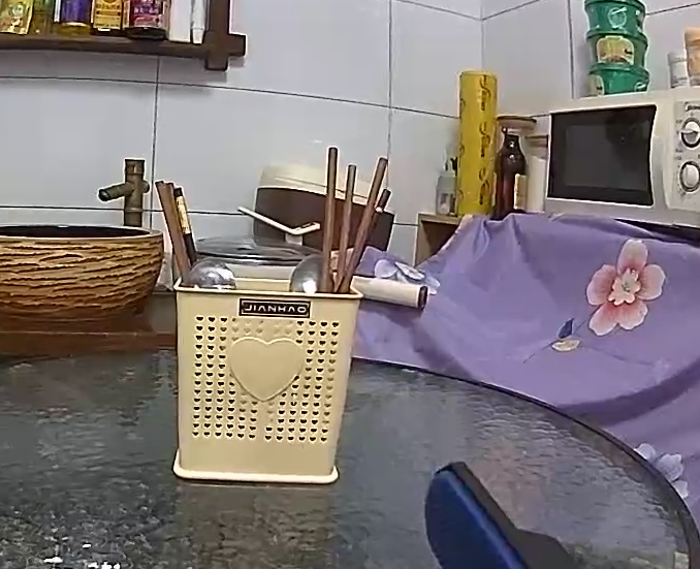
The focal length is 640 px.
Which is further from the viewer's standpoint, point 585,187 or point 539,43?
point 539,43

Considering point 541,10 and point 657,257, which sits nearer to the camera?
point 657,257

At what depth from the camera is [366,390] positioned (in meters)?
0.79

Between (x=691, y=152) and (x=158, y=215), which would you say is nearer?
(x=691, y=152)

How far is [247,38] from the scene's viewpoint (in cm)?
143.2

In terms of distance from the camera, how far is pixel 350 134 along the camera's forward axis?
157.5 cm

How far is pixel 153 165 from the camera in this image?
1.38 metres

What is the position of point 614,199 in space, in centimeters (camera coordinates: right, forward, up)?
(53.6, 117.5, 16.2)

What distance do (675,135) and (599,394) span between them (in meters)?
0.49

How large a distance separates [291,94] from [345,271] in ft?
3.52

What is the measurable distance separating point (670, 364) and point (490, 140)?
82.8 centimetres

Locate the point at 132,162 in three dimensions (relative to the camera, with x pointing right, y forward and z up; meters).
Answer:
(-0.458, 1.282, 0.265)

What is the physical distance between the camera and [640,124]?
3.598ft

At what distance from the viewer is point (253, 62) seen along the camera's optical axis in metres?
1.45

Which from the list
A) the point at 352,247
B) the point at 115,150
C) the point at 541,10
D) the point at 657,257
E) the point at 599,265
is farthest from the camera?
the point at 541,10

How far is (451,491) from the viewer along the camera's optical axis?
11.1 centimetres

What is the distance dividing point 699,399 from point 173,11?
1.25 meters

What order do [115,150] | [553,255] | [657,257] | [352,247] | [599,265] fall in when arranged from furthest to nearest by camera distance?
[115,150] → [553,255] → [599,265] → [657,257] → [352,247]

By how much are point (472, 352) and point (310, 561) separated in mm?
694

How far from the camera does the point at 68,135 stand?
1.29 metres

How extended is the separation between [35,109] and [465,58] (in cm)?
114.5

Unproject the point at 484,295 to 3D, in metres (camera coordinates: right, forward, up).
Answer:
(0.270, 1.239, -0.022)

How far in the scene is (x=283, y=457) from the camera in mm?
493
